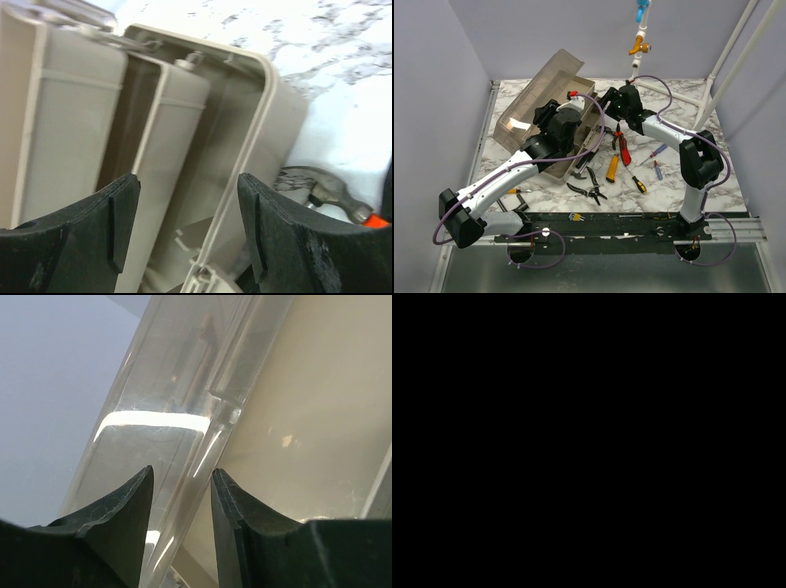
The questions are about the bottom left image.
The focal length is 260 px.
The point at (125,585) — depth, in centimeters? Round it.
8

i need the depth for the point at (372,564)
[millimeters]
30

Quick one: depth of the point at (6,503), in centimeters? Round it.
39

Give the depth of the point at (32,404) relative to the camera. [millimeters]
443

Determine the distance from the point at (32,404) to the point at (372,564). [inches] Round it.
20

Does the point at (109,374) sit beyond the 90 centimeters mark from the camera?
no

